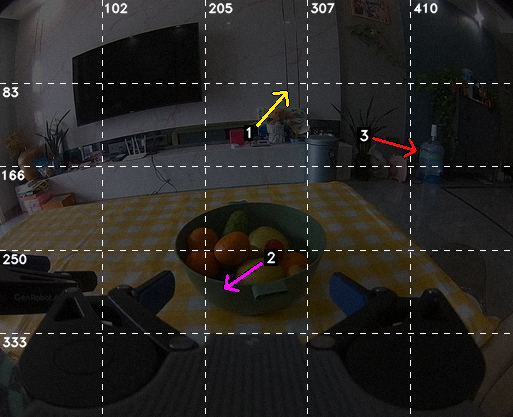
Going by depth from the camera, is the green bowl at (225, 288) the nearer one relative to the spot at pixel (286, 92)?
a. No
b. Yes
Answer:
b
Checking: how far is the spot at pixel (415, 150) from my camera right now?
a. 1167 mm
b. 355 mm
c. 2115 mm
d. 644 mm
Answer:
c
